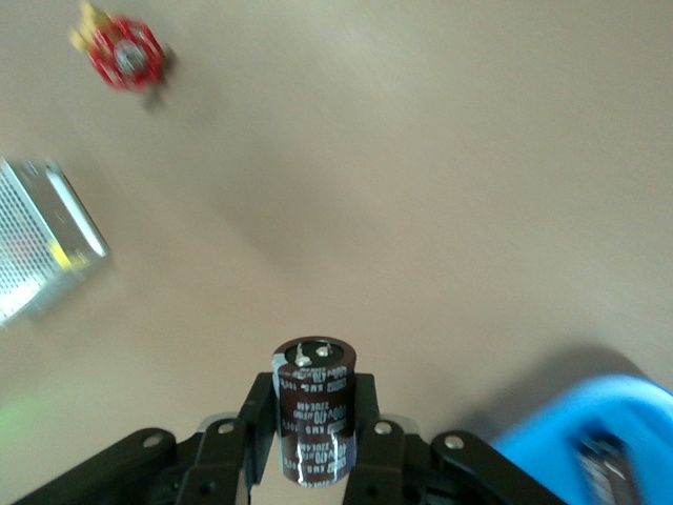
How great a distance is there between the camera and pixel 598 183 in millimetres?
257

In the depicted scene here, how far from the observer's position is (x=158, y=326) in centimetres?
36.2

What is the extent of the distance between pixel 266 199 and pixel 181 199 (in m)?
0.077

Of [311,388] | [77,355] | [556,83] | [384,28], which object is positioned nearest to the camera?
[311,388]

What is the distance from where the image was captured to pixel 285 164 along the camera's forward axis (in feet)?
1.015

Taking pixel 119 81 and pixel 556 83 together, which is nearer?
pixel 556 83

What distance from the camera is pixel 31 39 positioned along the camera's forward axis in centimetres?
35.4

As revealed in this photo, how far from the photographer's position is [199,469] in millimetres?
92

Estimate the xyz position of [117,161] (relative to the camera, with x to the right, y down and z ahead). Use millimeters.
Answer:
(-192, -82, 349)

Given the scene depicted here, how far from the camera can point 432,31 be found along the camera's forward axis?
0.270m

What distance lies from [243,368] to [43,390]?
0.232 meters

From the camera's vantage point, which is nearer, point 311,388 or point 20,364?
point 311,388

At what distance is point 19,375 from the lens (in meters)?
0.416

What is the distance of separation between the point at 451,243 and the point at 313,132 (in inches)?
5.07

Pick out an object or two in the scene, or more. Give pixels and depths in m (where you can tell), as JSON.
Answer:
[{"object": "dark brown capacitor", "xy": [313, 416], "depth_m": 0.138}, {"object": "metal mesh box", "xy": [42, 243]}]

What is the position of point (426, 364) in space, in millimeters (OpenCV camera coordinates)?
(64, 80, 303)

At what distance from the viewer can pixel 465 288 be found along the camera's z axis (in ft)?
0.945

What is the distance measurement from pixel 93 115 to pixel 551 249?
38.1 cm
